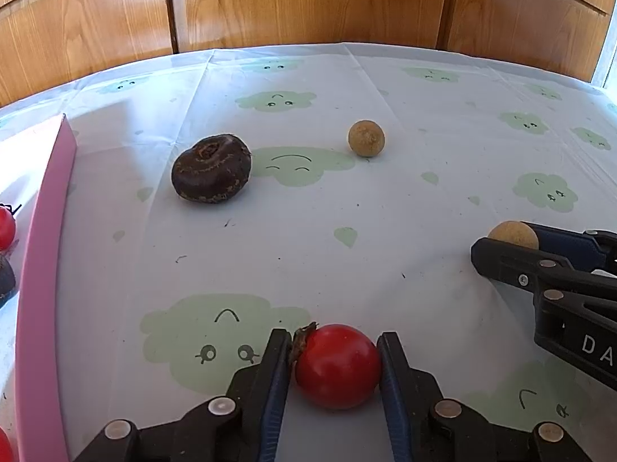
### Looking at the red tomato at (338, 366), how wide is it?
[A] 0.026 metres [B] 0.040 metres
[A] 0.026 metres

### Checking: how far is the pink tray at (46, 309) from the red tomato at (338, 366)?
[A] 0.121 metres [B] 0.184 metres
[A] 0.121 metres

